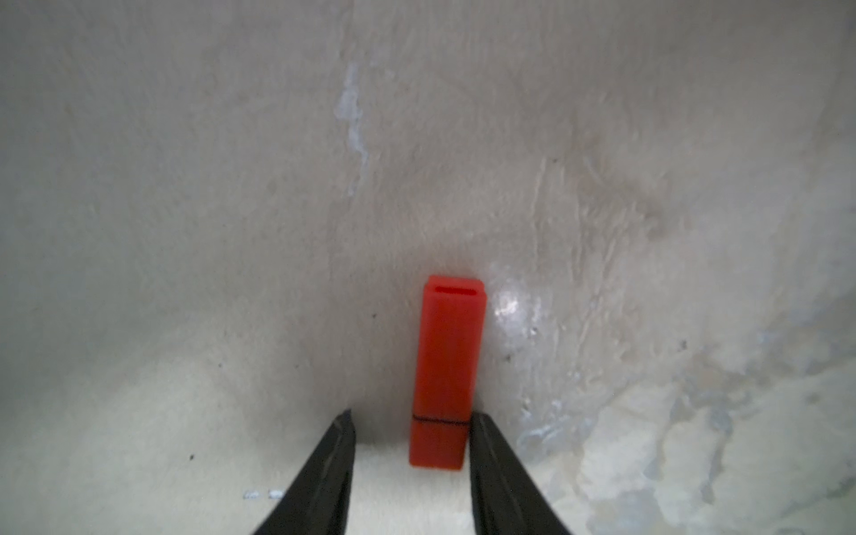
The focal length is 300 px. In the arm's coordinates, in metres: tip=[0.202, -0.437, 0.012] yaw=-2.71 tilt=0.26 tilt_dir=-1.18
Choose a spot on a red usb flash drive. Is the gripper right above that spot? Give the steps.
Red usb flash drive: at (446, 370)
Where the gripper would land: (416, 429)
Error right in the image ~ 0.009 m
Error up in the image ~ 0.026 m
Image right, in the arm's axes = (cos(yaw), sin(yaw)) = (cos(-2.71), sin(-2.71)) = (-0.908, -0.418)
Image up, in the arm's axes = (-sin(yaw), cos(yaw)) = (0.418, -0.908)
Move = error right * image right + error up * image up = 0.009 * (-0.908, -0.418) + 0.026 * (0.418, -0.908) = (0.003, -0.027) m
Goal = tip + move = (0.202, -0.437) + (0.003, -0.027) = (0.205, -0.464) m
Distance to move = sqrt(0.003**2 + (-0.027)**2) = 0.027 m
Lined up (within 0.02 m)? 0.027 >= 0.02, so no
